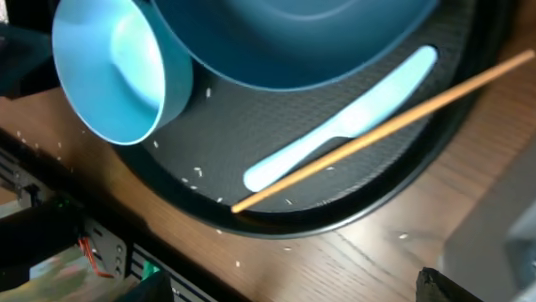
fingertips → the chopstick at pixel (431, 106)	14 centimetres
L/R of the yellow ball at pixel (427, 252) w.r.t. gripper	not visible
